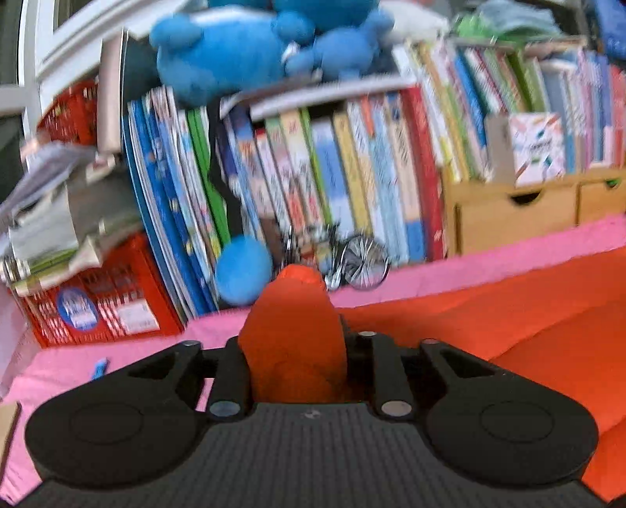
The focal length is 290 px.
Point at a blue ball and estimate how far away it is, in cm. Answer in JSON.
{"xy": [244, 263], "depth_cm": 30.6}
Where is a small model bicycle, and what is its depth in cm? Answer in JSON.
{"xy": [359, 262], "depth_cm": 35.7}
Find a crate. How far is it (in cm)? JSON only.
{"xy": [120, 300], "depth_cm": 32.4}
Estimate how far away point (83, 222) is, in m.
0.243
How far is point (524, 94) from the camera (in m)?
0.320
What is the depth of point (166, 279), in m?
0.326
